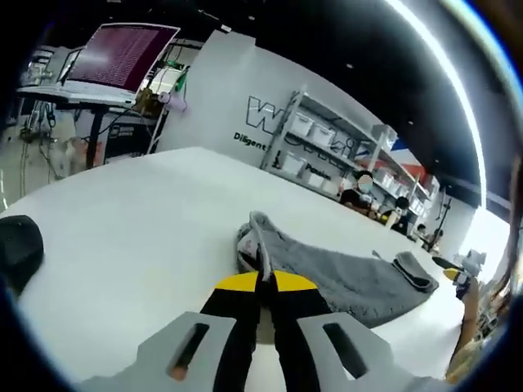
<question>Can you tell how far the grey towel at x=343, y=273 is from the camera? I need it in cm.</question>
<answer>21.9 cm</answer>
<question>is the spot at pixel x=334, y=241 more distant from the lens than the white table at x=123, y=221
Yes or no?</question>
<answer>yes</answer>
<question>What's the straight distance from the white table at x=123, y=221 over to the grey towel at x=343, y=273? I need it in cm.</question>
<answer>29.7 cm</answer>
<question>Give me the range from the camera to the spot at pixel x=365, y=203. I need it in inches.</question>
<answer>59.6 in</answer>
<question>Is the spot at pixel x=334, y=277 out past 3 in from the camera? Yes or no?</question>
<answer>yes</answer>
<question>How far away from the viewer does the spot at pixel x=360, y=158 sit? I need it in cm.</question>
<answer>296.0 cm</answer>
